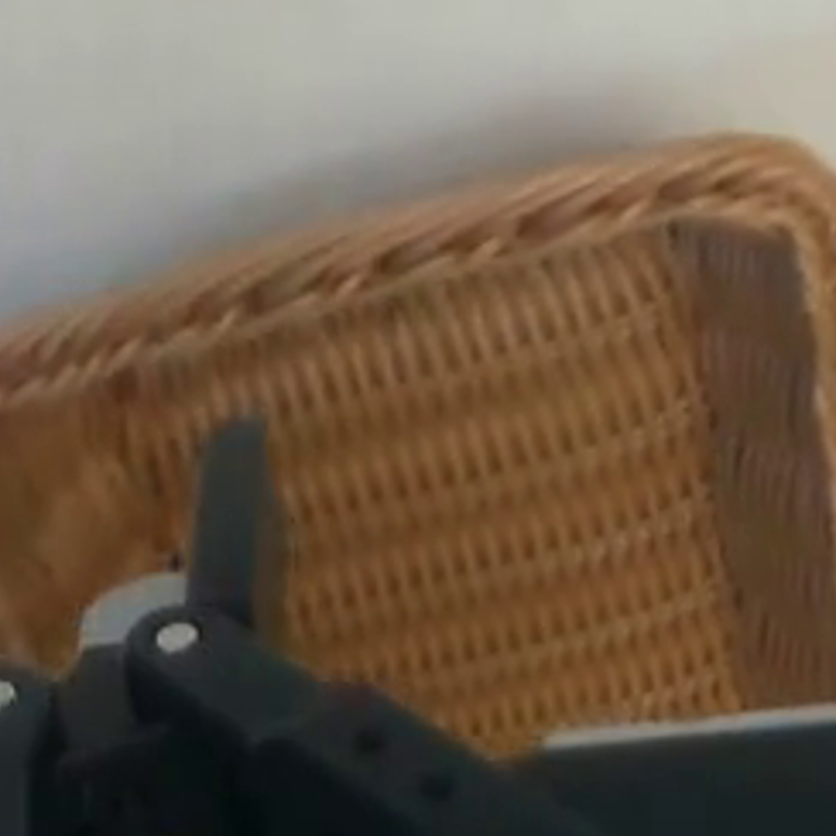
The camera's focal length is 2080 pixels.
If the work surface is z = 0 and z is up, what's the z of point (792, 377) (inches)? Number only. 1.9
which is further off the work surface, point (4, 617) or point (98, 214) point (4, 617)
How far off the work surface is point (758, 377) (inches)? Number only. 1.3
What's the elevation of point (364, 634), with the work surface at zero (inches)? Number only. 0.6
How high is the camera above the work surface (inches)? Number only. 16.3
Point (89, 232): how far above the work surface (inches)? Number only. 0.0
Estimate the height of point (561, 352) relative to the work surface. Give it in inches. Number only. 0.6
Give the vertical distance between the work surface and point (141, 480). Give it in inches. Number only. 0.6
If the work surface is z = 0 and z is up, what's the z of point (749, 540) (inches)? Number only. 0.9
